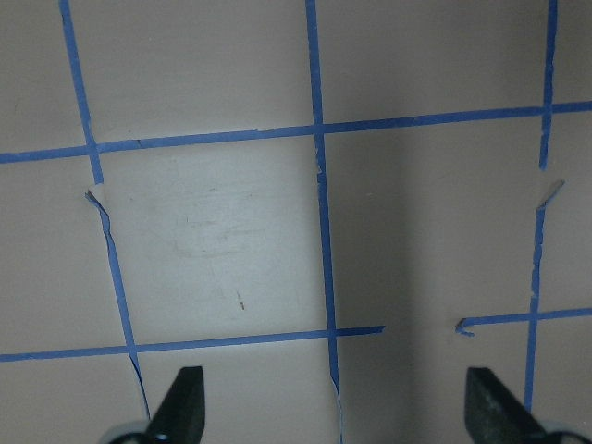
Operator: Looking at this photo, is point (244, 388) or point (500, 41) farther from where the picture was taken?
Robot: Point (244, 388)
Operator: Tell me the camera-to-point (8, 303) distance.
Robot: 498 mm
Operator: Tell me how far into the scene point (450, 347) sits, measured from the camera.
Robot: 520 mm
